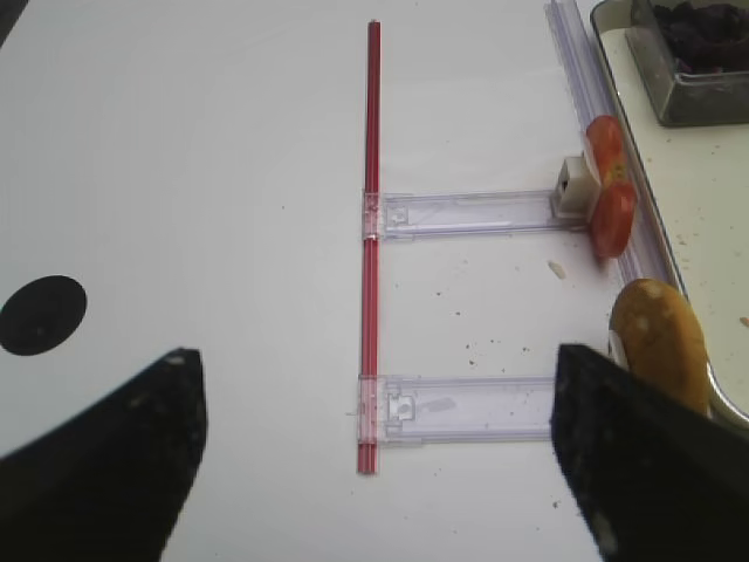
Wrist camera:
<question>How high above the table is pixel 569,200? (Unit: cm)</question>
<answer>2.3</answer>
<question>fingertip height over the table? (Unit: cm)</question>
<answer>21.1</answer>
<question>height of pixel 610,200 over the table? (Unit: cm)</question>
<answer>4.8</answer>
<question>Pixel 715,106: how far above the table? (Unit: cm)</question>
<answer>1.7</answer>
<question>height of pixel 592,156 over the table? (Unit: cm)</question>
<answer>4.8</answer>
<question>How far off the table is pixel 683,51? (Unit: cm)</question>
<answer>3.2</answer>
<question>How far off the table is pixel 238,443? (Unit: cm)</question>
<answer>0.0</answer>
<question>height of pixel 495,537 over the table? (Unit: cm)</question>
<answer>0.0</answer>
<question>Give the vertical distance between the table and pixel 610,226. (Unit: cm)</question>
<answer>4.1</answer>
